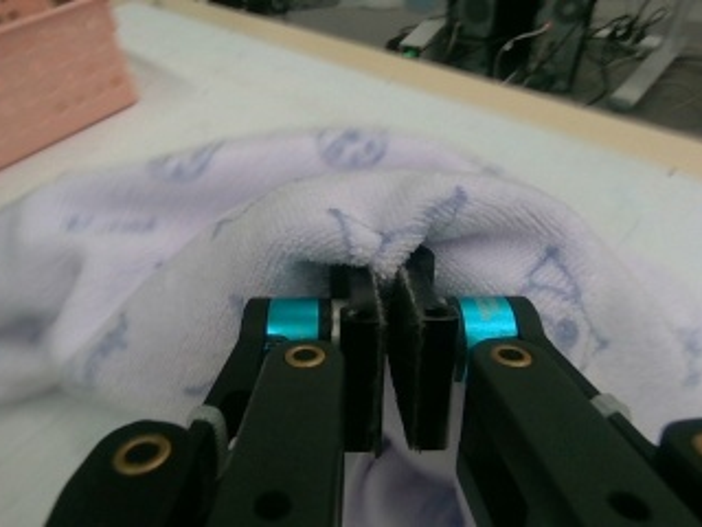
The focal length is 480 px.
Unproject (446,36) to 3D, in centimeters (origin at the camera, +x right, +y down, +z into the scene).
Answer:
(31.3, -74.9, 158.1)

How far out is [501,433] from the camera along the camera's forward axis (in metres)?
0.061

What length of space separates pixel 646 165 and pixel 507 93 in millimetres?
134

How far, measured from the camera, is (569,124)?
343 mm

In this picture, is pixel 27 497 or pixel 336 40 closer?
pixel 27 497

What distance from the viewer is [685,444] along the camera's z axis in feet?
0.186

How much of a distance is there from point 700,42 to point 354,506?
7.214 feet

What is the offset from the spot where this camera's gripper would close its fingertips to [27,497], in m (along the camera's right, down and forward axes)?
(-0.124, 0.081, 0.058)

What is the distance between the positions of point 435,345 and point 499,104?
33.3cm

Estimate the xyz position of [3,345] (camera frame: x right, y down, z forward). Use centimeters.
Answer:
(-14.2, 3.4, 18.7)

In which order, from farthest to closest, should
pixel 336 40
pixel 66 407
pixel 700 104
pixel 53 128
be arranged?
1. pixel 700 104
2. pixel 336 40
3. pixel 53 128
4. pixel 66 407

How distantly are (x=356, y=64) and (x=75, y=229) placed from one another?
1.018ft

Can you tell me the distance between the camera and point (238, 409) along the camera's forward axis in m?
0.070

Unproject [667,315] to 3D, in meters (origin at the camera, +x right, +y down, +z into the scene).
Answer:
(0.137, 0.022, 0.212)

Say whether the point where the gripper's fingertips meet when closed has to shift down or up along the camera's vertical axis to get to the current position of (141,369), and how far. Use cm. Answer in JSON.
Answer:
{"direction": "down", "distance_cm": 2.6}

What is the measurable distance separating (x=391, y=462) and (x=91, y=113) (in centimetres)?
33.2

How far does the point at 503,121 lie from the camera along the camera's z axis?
0.321m

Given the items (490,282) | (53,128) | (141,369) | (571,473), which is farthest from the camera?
(53,128)

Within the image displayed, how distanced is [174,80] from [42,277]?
0.893 feet

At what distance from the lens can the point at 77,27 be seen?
31.6 centimetres

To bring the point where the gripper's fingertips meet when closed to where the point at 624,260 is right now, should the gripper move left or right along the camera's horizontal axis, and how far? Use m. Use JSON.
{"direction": "right", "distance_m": 0.127}

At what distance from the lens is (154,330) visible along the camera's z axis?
0.441ft

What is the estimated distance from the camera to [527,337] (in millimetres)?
79

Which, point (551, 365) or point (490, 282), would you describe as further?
point (490, 282)

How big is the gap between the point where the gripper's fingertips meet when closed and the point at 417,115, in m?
0.250

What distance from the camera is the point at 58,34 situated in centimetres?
30.8

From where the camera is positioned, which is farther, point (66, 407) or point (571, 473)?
point (66, 407)
